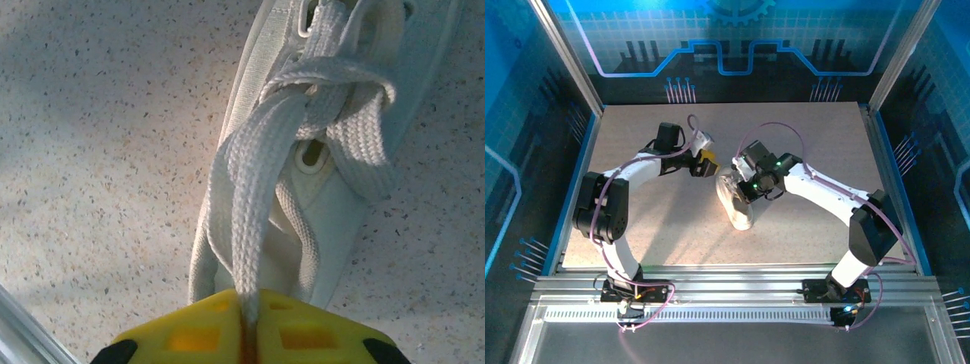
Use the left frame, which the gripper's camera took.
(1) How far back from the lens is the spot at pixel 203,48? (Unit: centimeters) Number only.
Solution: 21.4
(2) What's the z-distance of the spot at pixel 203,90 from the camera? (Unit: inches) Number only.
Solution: 8.5
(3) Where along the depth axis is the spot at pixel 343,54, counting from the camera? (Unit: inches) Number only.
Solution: 4.5
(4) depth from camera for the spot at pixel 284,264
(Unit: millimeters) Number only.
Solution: 136
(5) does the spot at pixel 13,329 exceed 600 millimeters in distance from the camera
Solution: no
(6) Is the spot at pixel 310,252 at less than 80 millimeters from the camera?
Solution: no
